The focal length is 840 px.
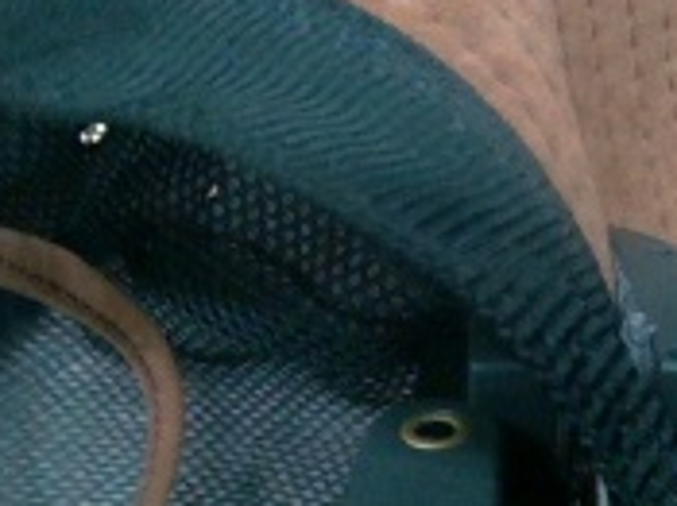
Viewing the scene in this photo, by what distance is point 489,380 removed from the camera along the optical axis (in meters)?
0.08

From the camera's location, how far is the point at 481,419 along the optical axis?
7.6 cm

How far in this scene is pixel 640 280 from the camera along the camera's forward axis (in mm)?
98

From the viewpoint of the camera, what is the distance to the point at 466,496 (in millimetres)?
66

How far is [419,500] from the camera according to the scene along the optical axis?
0.216 ft

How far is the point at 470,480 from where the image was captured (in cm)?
6.8

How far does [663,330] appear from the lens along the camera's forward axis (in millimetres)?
84

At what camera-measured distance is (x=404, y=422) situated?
3.01 inches
